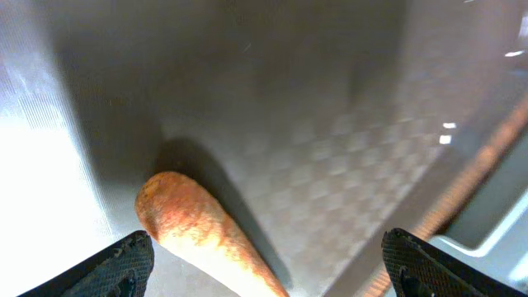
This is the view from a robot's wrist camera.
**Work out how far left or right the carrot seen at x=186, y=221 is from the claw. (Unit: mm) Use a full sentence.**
To be in line with the carrot seen at x=186, y=221, the fingertips should slide 30 millimetres left.

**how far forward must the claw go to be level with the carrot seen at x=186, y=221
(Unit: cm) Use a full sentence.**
In the pointing direction, the distance still to close between the jaws and the carrot seen at x=186, y=221 is 1.0 centimetres.

